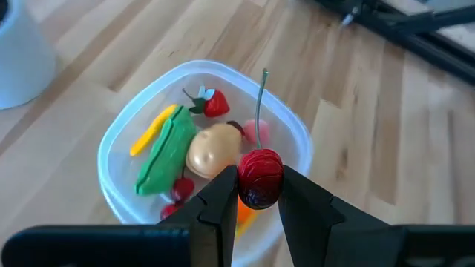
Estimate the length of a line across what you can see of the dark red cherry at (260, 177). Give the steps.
Real size ≈ 2.5 cm
Opposite edges: (260, 149), (260, 209)
Size in the image = 209 - 149 = 60 px
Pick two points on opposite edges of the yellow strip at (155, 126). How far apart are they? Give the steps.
Real size ≈ 6.6 cm
Opposite edges: (131, 156), (174, 105)
Size in the image = √((174 - 131)² + (156 - 105)²) = 67 px
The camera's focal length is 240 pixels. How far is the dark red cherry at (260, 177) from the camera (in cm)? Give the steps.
Distance = focal length · real size / size in the image = 240 · 2.5 / 60 = 10.0 cm
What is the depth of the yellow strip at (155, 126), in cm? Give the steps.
Distance = focal length · real size / size in the image = 240 · 6.6 / 67 = 23.6 cm
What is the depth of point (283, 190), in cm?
9.5
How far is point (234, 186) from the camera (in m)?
0.084
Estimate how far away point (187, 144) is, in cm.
23.1
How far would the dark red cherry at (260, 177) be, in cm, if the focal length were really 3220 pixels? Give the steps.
Distance = focal length · real size / size in the image = 3220 · 2.5 / 60 = 134.2 cm
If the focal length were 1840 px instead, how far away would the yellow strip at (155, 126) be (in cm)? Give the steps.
Distance = focal length · real size / size in the image = 1840 · 6.6 / 67 = 181.3 cm
